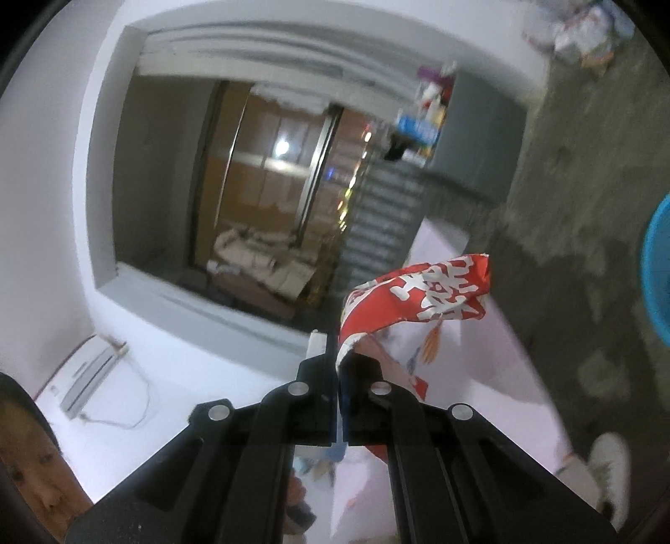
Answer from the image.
### Does pixel (x=323, y=66) fall at a range of less than 1.5 feet from the camera? Answer yes or no.
No

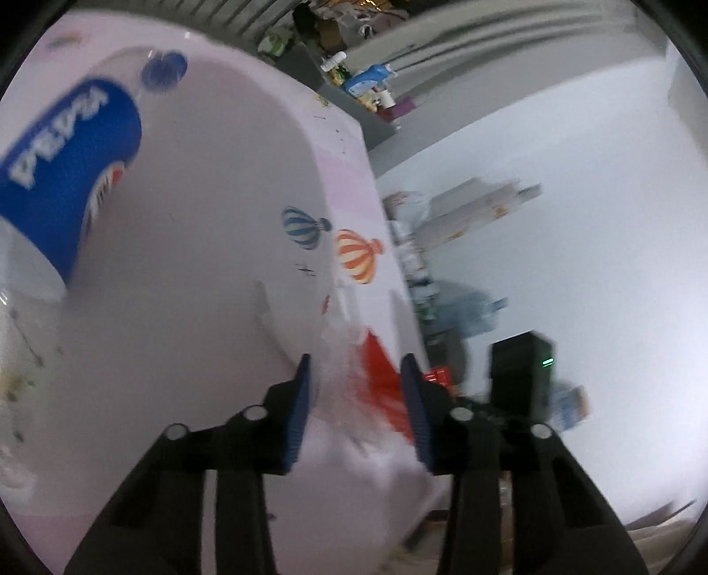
### Does pixel (x=223, y=197) fall at a range of less than 0.9 feet from the camera? Answer yes or no.
Yes

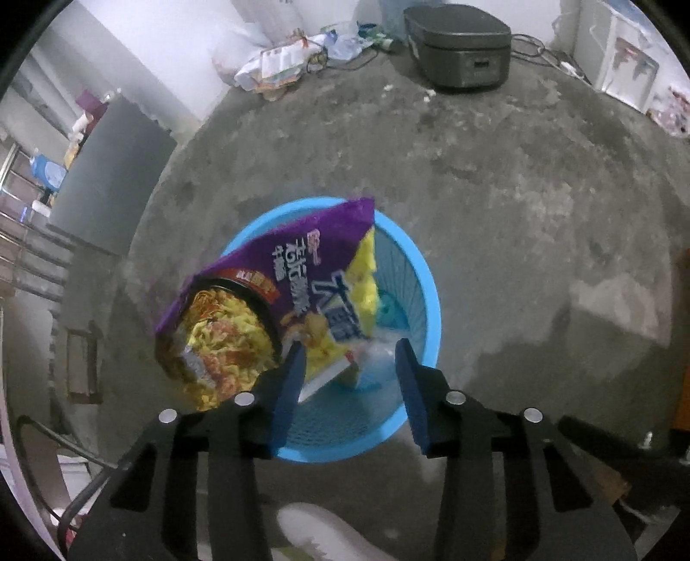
### Does pixel (x=147, y=208) fall at a range of less than 5 feet from the camera? Answer yes or no.
Yes

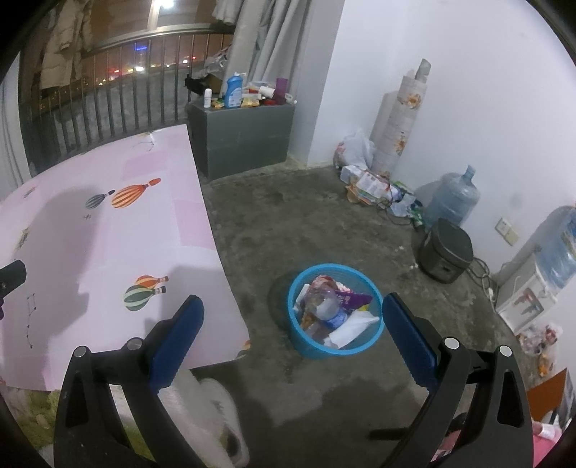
### Does pixel (x=469, y=184) fall at a range of less than 2 feet from the camera? Answer yes or no.
No

